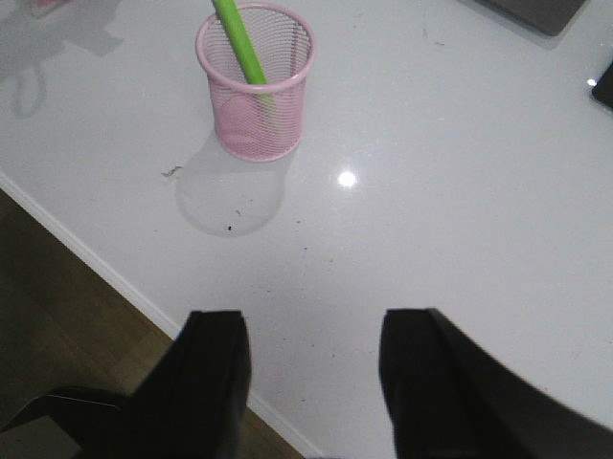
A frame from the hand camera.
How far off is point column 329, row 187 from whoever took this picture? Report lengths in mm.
Approximately 419 millimeters.
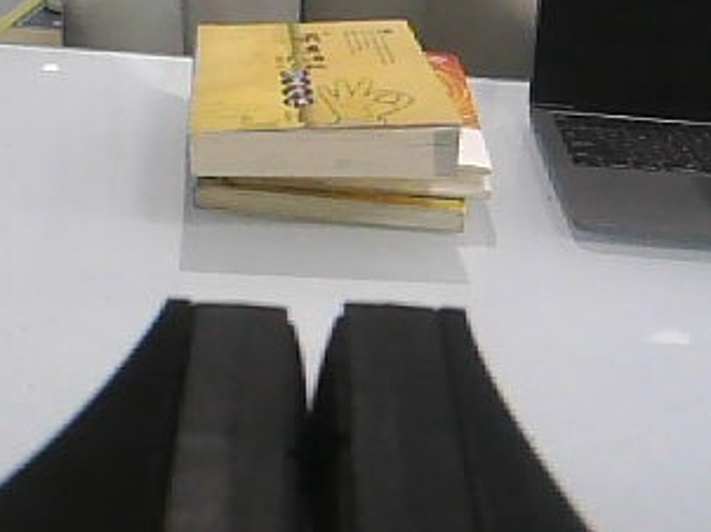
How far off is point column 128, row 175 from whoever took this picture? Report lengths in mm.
Approximately 687 millimeters.
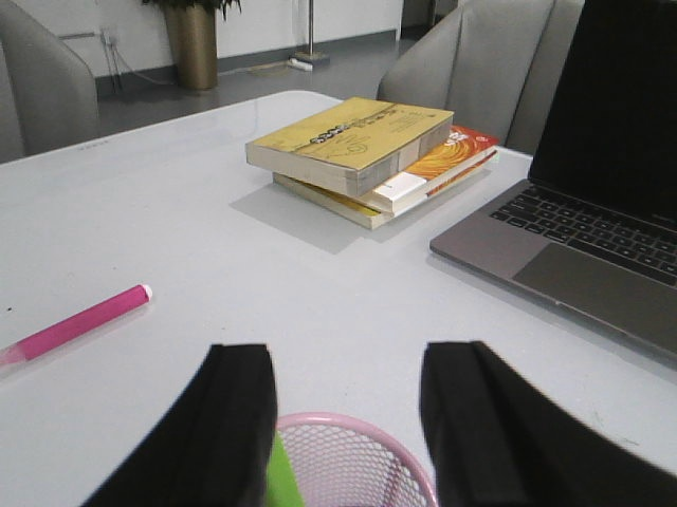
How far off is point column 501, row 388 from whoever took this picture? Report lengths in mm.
Approximately 93 millimeters.
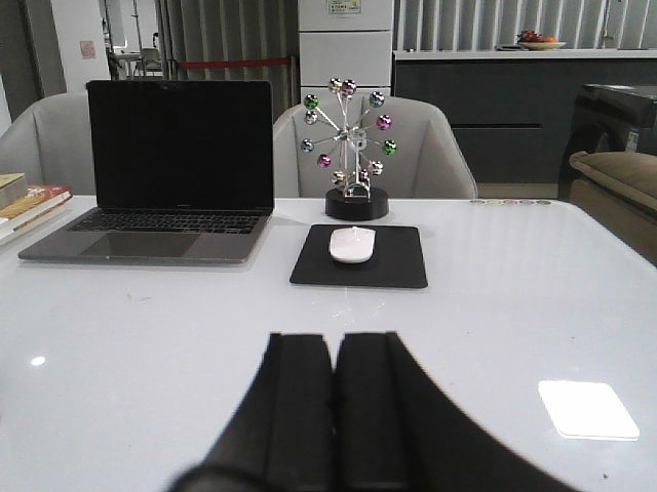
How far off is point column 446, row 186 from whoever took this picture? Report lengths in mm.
Approximately 961 millimeters.
